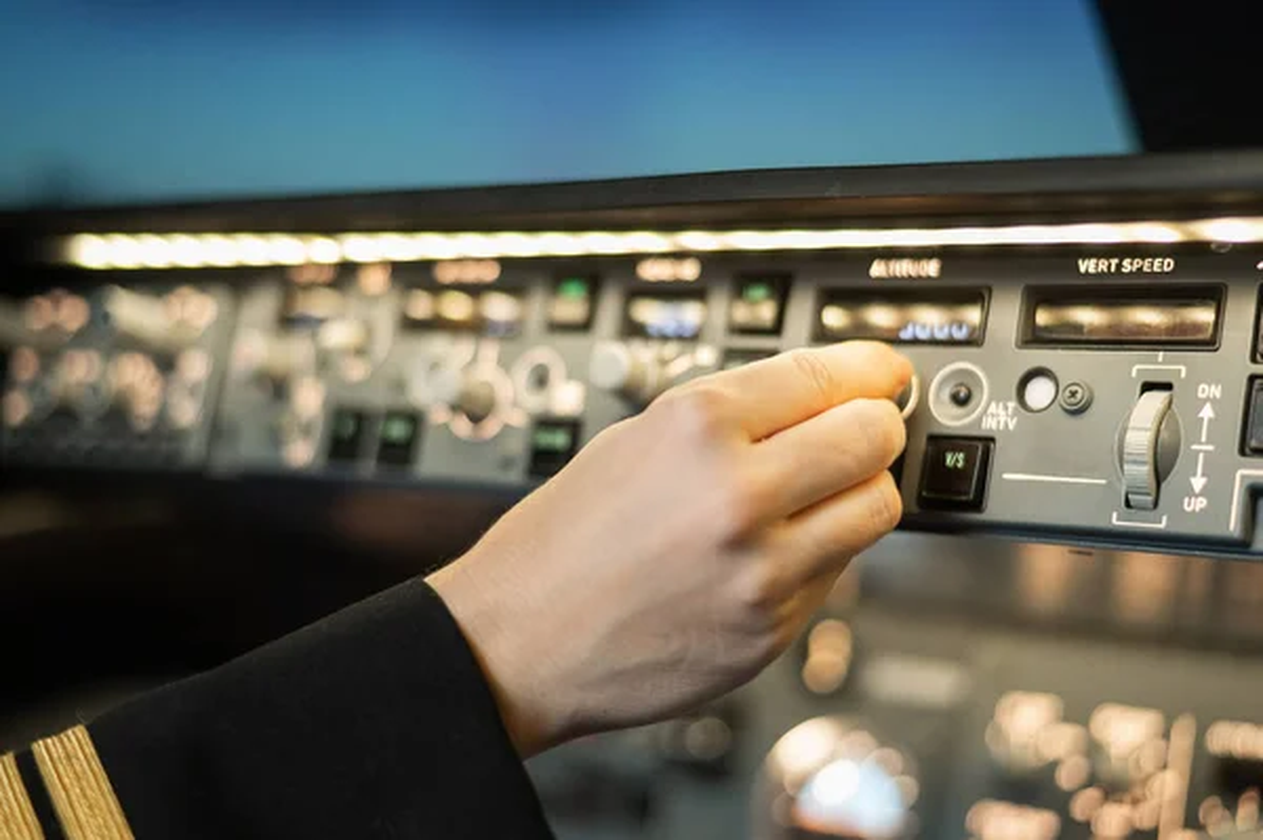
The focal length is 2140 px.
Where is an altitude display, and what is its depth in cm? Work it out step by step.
Position in the image: (901, 316)
Endpoints: (817, 316), (981, 316)
Size in pixels = 981 - 817 = 164 px
Actual size ≈ 3.8 cm
Depth = focal length * actual size / size in pixels = 2140 * 3.8 / 164 = 49.6 cm
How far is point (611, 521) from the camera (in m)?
0.443
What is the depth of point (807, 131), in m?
0.551
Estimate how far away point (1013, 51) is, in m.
0.540
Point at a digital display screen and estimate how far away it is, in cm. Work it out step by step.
Position in the image: (1123, 321)
Endpoints: (1026, 321), (1217, 318)
Size in pixels = sqrt((1217 - 1026)^2 + (321 - 318)^2) = 191 px
Actual size ≈ 4.3 cm
Depth = focal length * actual size / size in pixels = 2140 * 4.3 / 191 = 48.2 cm
